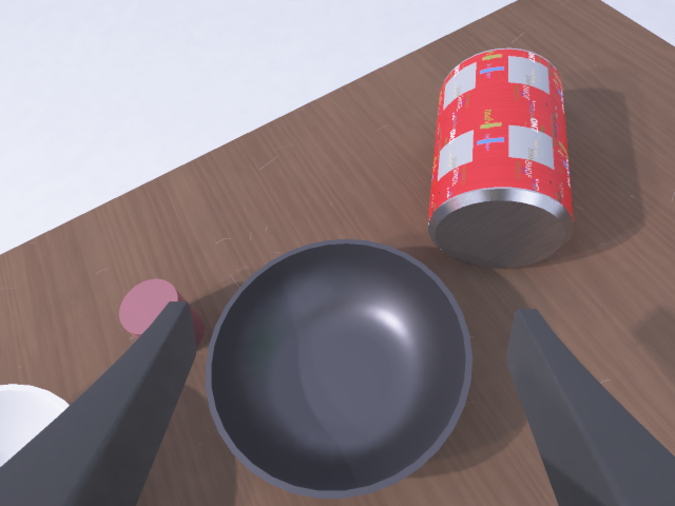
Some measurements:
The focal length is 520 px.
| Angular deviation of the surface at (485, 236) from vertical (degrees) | 0 |
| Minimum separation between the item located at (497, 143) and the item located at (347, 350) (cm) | 2 |
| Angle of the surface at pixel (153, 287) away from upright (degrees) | 90 |
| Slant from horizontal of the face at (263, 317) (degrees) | 54 |
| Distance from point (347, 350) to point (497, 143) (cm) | 14 |
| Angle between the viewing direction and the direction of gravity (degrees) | 33 |
